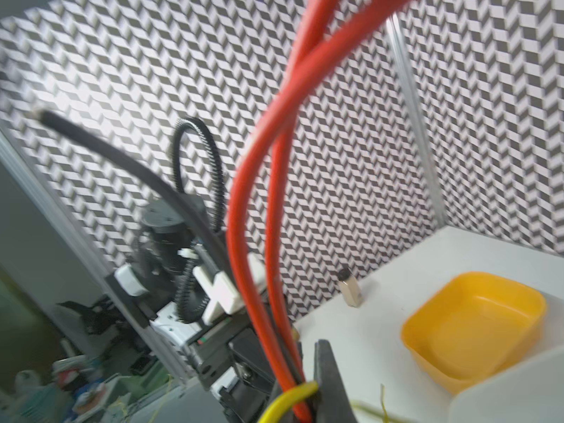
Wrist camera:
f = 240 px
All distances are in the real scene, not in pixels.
Distance, the point at <479, 216> to the point at <185, 48>? The distance of the point at <479, 216> from the point at <185, 48> is about 955 millimeters.
Distance, the point at <262, 32> to the point at <344, 311>? The distance of the point at <262, 32> from the point at <344, 311> is about 786 millimeters.
Distance, the point at <476, 339> to the point at <512, 131>? The distance of the point at <476, 339> from the point at <512, 131> is about 453 millimeters.
How far does the camera sit from the point at <512, 131>? The range from the camera to the point at <512, 131> is 516 millimeters.
Find the distance between the point at <479, 216> and the camera. Seen from the camera, the point at <479, 216> lies at a depth of 697 millimeters.
What's the camera's distance to the point at <457, 139>? Along the camera's viewing axis, the point at <457, 139> is 666 millimeters out.
What's the camera depth reading for the point at <344, 311>? The distance between the lens and the point at <344, 311> is 716 millimeters.
